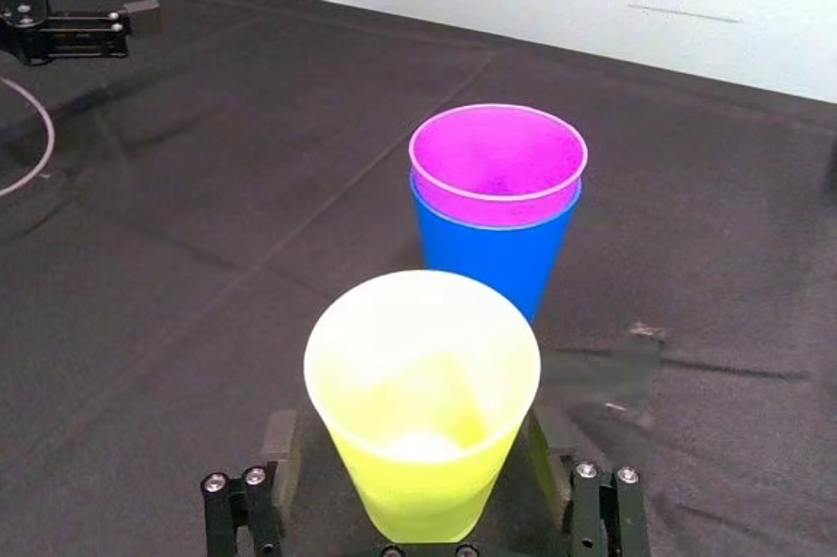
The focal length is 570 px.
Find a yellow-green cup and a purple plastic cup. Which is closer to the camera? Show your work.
Yellow-green cup: at (422, 361), depth: about 18.9 cm
Purple plastic cup: at (499, 166), depth: about 24.6 cm
Depths: 18.9 < 24.6
Closer: yellow-green cup
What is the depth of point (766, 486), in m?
0.205
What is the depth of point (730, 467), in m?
0.212
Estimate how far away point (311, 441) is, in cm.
23.0
